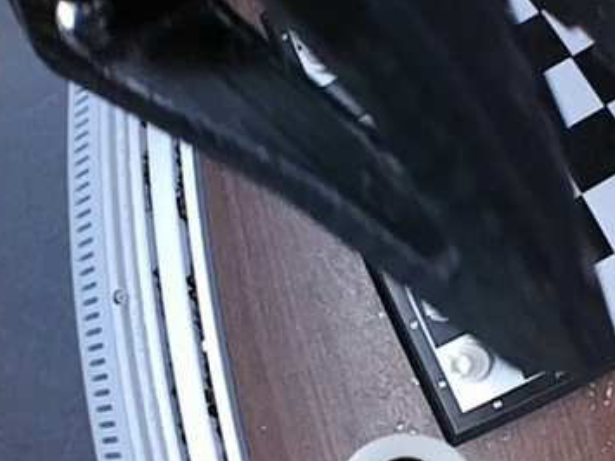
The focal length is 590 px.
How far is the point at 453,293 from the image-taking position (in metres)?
0.060

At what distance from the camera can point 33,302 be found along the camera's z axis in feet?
1.458

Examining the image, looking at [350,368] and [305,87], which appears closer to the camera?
[305,87]

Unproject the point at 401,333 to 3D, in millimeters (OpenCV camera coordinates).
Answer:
(45, 50, 279)

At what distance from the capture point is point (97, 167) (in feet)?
1.408

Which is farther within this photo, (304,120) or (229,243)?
(229,243)

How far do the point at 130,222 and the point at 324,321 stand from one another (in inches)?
6.54

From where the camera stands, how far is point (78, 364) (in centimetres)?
40.5

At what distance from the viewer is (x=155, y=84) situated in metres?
0.069

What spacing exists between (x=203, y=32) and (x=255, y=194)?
0.284m

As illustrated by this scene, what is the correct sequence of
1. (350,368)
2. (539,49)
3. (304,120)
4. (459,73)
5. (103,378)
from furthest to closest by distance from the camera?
(103,378), (350,368), (539,49), (304,120), (459,73)

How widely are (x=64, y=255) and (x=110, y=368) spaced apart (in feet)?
0.327

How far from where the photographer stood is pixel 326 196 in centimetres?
6.2

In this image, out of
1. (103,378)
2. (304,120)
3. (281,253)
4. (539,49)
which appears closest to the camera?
(304,120)

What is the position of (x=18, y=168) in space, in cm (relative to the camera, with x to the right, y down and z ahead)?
(-26.3, -5.3, 48.9)

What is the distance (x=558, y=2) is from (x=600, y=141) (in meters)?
0.186

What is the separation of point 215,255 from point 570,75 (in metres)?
0.229

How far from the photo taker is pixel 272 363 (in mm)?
330

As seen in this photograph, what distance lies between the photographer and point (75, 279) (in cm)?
42.1

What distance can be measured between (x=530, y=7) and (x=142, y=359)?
31.5 centimetres

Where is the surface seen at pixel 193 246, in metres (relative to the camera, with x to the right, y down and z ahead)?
(-0.073, 0.011, 0.371)

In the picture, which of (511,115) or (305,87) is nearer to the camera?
(511,115)

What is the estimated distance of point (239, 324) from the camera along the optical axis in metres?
0.345
